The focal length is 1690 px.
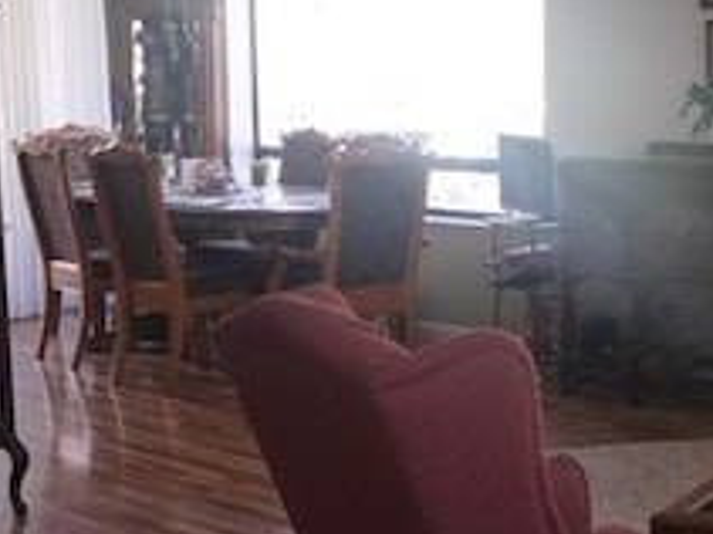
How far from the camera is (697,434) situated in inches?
236

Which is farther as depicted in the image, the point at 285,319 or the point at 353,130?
the point at 353,130

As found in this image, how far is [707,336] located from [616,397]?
1.48 ft

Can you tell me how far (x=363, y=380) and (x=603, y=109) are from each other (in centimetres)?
499

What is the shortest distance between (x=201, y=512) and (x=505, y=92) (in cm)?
345

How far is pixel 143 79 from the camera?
9.36 meters

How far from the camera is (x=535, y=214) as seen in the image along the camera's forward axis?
7.07 meters

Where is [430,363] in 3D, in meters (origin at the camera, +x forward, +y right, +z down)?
(2.28, 0.10, 0.13)

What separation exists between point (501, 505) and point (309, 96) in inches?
269

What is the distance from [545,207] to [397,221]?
24.6 inches

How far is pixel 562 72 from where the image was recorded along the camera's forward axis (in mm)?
7249

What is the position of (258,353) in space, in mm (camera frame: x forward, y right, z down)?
(2423, -138, 123)

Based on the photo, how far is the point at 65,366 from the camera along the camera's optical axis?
769 cm

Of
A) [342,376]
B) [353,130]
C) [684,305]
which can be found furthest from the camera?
[353,130]

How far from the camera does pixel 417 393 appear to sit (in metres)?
2.26

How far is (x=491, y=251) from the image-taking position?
7.62 m

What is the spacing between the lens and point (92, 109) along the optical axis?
936 centimetres

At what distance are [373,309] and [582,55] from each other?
139 cm

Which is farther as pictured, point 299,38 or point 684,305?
point 299,38

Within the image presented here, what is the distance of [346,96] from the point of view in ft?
29.1

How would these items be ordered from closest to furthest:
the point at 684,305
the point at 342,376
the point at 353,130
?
the point at 342,376, the point at 684,305, the point at 353,130

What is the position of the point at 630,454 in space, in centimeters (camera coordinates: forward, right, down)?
(570, 93, 64)
